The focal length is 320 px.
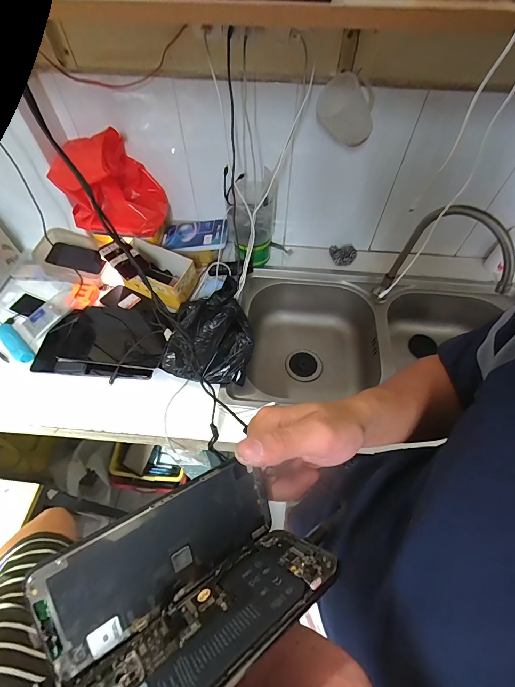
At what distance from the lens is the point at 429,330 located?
925 millimetres

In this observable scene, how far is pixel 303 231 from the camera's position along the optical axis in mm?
1296

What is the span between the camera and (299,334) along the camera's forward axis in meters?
0.976

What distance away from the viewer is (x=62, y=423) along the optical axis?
0.659 meters

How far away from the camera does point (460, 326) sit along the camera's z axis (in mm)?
899

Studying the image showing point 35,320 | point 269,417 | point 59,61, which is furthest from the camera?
point 35,320

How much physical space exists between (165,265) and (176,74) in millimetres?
395

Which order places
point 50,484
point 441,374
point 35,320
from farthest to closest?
point 50,484 > point 35,320 > point 441,374

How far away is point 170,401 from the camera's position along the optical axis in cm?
68.1

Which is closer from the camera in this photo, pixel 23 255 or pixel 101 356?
pixel 23 255

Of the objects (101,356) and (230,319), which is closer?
(230,319)

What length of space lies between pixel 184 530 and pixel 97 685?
0.303 feet

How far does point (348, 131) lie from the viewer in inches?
23.06

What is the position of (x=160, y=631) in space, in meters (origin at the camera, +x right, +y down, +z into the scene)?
(-0.055, 0.164, 0.182)

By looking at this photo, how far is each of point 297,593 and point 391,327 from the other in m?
0.867

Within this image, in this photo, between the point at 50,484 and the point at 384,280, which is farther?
the point at 50,484

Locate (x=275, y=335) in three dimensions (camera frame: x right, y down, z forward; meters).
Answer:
(0.056, -0.025, 0.966)

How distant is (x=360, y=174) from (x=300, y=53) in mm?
435

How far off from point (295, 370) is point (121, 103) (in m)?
0.730

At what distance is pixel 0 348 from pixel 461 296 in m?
1.125

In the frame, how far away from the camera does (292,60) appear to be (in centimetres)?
52.4

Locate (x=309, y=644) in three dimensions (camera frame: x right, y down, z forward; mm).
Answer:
(31, 179, 190)

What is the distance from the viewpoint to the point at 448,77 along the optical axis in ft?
1.787
